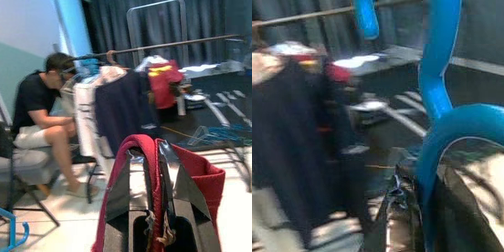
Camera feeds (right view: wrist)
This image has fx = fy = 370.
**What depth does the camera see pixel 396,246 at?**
about 6.9 centimetres

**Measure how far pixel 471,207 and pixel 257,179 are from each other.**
about 92.2 centimetres

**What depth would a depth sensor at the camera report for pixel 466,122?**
about 7.2 centimetres

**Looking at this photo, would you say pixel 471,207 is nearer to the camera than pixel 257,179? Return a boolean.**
true

